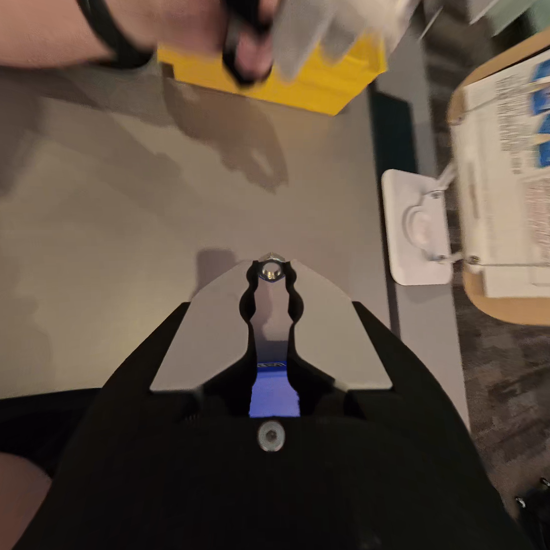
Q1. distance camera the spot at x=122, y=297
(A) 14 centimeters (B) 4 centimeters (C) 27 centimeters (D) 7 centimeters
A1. C

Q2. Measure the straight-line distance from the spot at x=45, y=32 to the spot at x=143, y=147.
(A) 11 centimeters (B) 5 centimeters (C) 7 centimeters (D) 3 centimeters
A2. A

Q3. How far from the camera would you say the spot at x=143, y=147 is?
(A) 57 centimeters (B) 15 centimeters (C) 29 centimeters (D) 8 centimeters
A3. C

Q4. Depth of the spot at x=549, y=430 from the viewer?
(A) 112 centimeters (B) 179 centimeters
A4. B

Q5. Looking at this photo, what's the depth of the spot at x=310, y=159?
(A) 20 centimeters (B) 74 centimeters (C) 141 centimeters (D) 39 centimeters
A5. D

